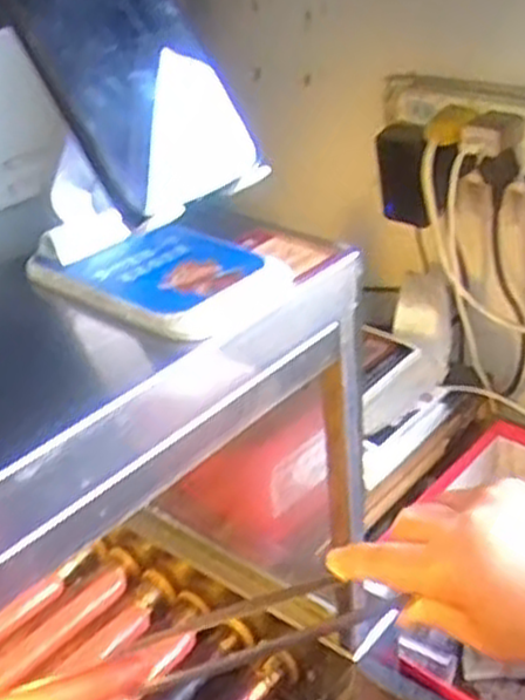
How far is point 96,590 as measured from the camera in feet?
2.13

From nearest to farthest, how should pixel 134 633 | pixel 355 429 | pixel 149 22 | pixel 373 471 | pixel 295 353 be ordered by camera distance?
pixel 149 22, pixel 295 353, pixel 355 429, pixel 134 633, pixel 373 471

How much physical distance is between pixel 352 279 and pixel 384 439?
0.35 metres

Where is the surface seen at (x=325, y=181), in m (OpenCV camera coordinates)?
(0.069, -0.185, 0.995)

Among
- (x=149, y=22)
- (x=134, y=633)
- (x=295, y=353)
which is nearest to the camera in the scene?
(x=149, y=22)

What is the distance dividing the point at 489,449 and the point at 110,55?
633 millimetres

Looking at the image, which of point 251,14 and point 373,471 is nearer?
point 373,471

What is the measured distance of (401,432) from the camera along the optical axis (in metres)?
0.78

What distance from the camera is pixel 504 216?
818 millimetres

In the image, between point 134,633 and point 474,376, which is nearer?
point 134,633

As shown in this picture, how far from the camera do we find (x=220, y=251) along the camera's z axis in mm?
420

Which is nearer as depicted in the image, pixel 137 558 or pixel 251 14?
pixel 137 558

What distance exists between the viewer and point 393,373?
0.78 metres

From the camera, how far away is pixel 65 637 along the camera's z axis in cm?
62.5

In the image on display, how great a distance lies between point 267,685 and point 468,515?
0.793ft

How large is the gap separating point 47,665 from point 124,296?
32.3 cm

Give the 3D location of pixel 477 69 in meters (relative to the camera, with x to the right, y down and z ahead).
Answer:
(0.200, -0.261, 0.830)

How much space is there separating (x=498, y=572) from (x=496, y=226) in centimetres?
48.6

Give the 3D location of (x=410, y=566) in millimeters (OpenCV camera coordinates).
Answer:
(69, 100, 428)

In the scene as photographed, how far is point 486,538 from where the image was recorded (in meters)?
0.42

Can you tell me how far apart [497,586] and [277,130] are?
27.07 inches

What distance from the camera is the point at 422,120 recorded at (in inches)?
31.58

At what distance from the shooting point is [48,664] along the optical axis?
0.61 metres
